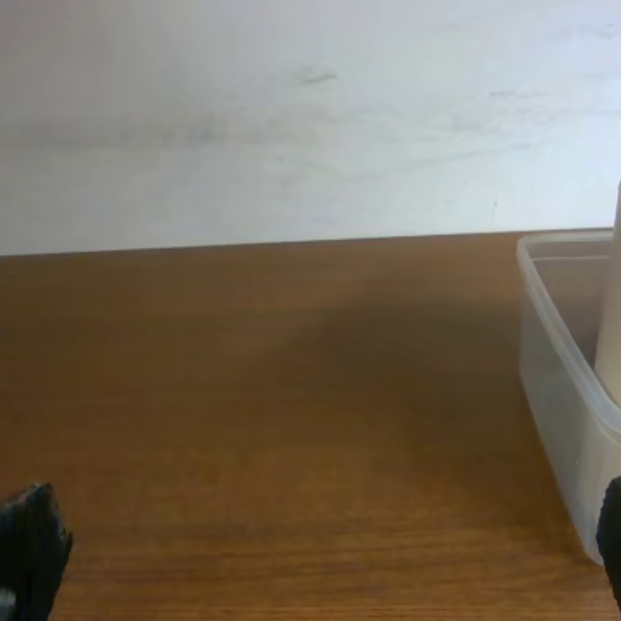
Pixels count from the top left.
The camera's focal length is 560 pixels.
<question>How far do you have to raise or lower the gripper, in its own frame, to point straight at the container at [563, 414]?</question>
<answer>It's 0.096 m down.</answer>
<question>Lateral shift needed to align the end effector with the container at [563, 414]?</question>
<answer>Just about 0.112 m right.</answer>
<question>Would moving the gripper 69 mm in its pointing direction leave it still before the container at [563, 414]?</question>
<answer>yep</answer>
